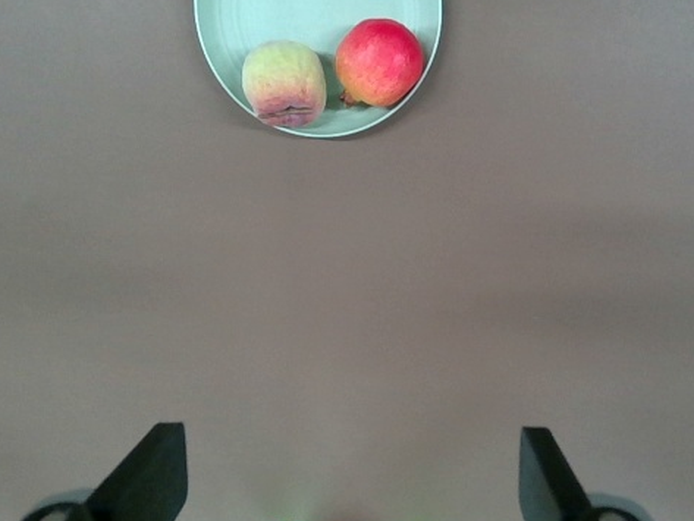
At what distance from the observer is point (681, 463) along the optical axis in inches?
26.18

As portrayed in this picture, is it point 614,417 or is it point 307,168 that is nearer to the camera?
point 307,168

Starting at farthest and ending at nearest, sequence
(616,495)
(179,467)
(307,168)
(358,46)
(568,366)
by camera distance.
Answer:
(616,495), (568,366), (307,168), (358,46), (179,467)

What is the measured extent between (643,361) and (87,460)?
2.191 ft

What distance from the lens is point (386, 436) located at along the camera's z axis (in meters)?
0.680

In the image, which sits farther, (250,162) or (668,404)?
(668,404)

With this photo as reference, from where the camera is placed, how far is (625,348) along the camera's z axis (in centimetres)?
62.2

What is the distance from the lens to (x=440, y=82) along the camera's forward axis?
54.6cm

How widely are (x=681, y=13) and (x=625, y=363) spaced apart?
1.229 ft

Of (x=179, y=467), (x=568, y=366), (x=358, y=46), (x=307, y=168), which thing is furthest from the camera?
(x=568, y=366)

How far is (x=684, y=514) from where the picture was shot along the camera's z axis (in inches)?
27.09

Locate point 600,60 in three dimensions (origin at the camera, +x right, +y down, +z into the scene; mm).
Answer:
(248, -195, 526)

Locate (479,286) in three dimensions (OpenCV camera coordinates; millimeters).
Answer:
(144, 29, 611)

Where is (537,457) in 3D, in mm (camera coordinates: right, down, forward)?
(44, 45, 129)

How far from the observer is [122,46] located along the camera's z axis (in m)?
0.559

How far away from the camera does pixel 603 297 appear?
23.77 inches

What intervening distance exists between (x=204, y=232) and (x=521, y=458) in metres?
0.515

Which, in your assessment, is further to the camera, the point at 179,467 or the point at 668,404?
the point at 668,404

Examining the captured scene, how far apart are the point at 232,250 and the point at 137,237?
10.2cm

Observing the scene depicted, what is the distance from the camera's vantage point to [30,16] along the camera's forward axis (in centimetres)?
55.8

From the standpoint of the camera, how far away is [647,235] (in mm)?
578

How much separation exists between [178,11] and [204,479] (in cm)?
53.4

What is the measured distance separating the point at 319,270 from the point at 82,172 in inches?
10.37
